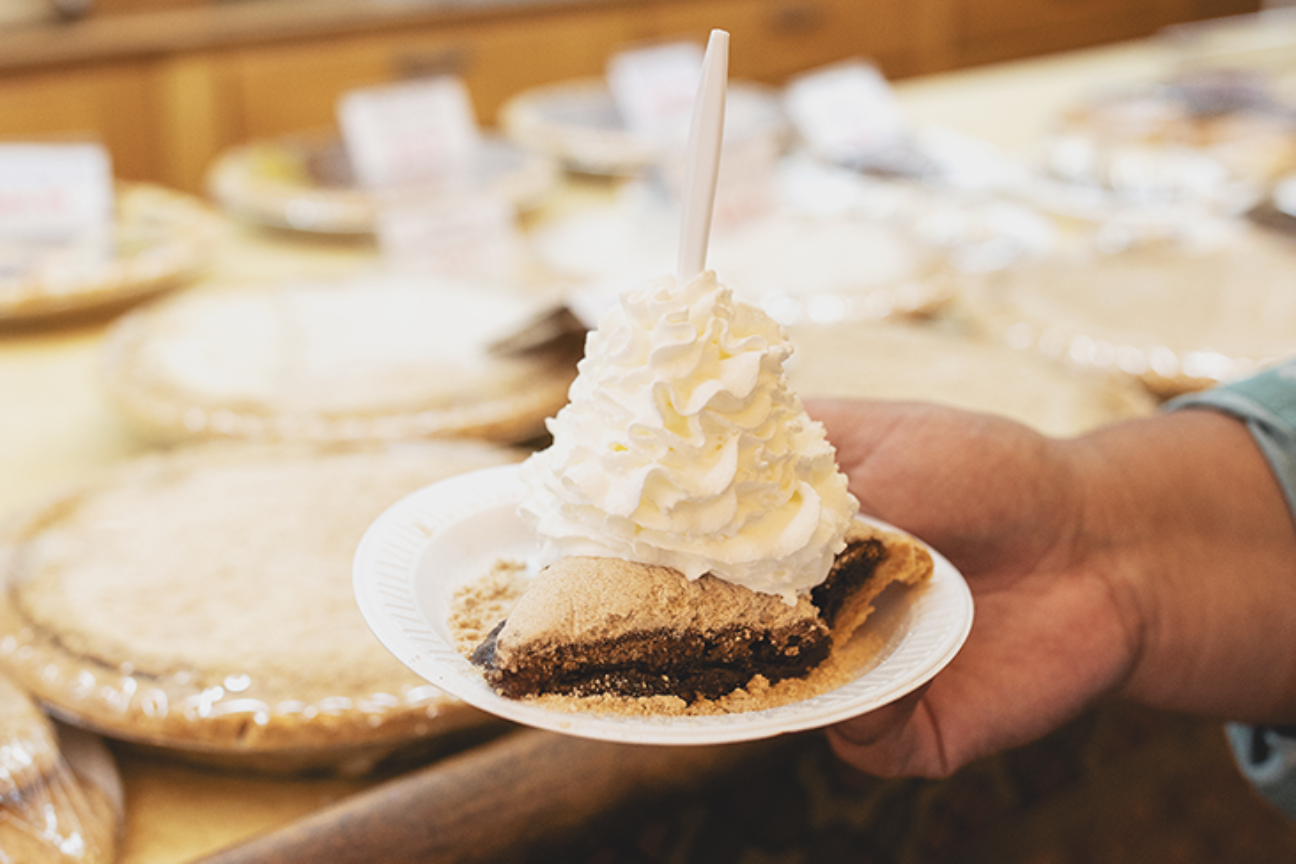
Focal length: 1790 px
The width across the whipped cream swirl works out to 87 mm.
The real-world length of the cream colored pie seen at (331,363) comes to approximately 208 mm.
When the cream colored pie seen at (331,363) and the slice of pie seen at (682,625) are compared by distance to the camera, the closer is the slice of pie.
